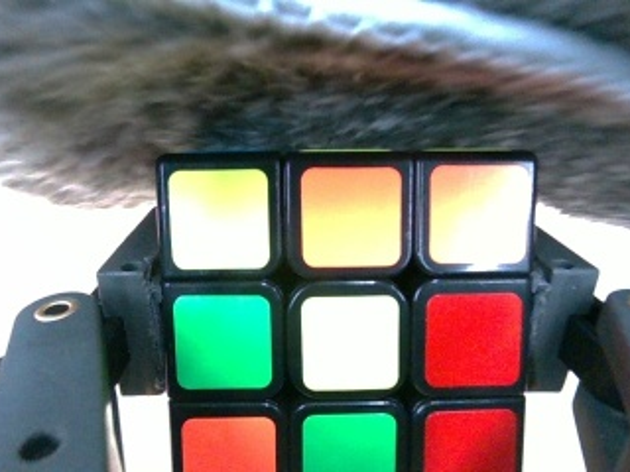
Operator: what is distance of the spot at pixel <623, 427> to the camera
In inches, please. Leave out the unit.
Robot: 2.7
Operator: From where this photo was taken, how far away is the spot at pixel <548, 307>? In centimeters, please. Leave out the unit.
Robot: 7.9
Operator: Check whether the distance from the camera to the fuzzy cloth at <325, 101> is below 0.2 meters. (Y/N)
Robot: Y
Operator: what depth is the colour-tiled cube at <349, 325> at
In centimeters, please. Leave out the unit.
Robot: 7.7
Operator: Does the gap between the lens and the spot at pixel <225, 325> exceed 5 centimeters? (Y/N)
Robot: Y
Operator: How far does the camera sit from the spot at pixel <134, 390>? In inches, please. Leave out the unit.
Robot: 3.1
